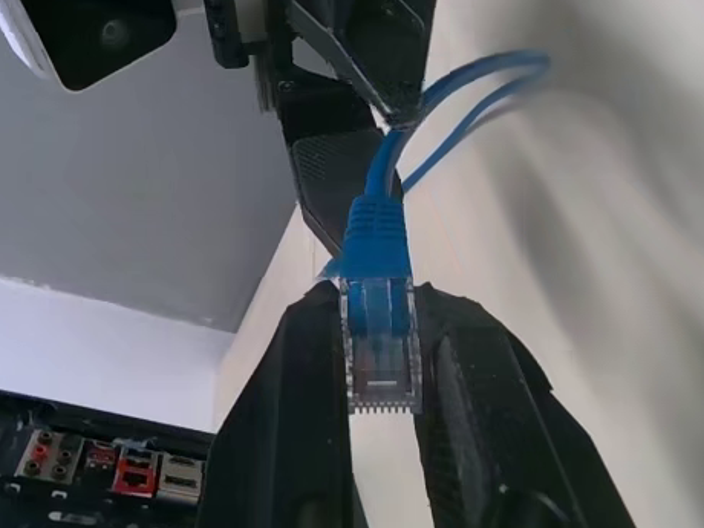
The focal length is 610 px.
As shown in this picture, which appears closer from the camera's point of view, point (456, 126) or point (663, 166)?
point (663, 166)

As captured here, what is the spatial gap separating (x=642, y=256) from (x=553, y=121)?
0.275 feet

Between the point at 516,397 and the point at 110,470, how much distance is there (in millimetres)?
271

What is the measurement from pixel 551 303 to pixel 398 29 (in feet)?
0.47

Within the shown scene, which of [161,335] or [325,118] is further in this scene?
[161,335]

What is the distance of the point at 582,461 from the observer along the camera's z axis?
0.07 m

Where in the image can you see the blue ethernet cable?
[375, 286]

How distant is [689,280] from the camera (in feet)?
0.55

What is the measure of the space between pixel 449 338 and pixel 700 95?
15.0 centimetres

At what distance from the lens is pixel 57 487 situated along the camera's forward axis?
0.27 m

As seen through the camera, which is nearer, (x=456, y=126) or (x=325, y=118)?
(x=325, y=118)

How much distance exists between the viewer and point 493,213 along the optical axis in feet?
0.89

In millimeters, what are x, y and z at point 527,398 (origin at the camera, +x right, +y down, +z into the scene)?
(20, 16, 70)

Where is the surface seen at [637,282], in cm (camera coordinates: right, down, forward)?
(8.6, 0.6, 18.5)

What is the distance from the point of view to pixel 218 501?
0.200 feet

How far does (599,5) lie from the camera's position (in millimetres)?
240

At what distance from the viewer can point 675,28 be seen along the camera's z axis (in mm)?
199

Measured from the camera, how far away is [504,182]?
0.27m
